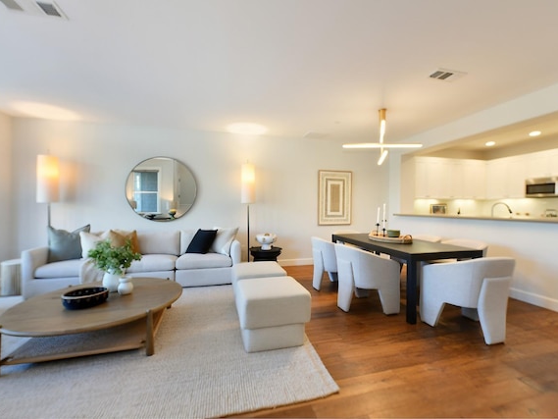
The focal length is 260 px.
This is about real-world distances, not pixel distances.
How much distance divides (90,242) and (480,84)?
5221mm

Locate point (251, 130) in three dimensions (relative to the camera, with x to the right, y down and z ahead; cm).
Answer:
(-50, -146, 481)

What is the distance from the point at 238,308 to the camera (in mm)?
2248

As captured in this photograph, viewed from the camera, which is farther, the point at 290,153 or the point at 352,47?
the point at 290,153

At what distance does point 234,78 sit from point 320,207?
3230 millimetres

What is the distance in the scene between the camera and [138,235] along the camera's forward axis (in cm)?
415

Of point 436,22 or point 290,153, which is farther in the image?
point 290,153

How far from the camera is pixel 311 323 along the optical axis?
259cm

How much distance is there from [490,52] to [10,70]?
4707 millimetres

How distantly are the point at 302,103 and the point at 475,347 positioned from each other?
3.23 metres

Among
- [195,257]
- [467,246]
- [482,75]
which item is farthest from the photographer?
[195,257]

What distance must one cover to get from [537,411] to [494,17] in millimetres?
2594

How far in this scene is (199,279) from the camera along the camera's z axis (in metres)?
3.74

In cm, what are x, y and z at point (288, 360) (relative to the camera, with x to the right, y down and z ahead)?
(8, 114, 194)

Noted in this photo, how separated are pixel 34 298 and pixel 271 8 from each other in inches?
123

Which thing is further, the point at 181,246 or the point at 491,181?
the point at 491,181

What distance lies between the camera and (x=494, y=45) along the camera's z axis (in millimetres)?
2148

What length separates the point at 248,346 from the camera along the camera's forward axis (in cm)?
204

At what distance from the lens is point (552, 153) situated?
14.7 feet

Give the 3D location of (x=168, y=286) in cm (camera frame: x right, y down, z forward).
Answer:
(-116, 80, 274)

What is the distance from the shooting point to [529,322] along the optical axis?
2569 millimetres

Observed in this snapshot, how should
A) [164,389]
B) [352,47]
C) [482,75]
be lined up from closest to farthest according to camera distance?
[164,389] → [352,47] → [482,75]

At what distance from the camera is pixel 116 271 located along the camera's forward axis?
2.53m
